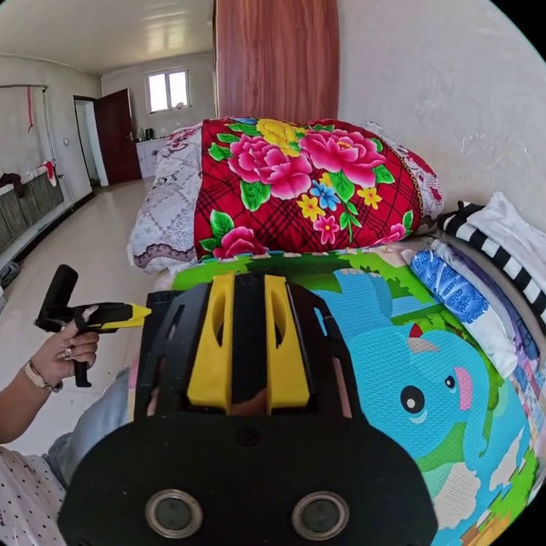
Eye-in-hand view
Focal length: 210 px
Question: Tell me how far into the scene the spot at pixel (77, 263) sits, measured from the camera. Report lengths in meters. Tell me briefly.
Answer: 1.56 meters from the camera.

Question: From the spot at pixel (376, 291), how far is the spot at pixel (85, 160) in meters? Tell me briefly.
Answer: Close to 5.49 meters.

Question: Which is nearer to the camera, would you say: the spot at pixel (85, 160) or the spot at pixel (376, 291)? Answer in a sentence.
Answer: That would be the spot at pixel (376, 291).

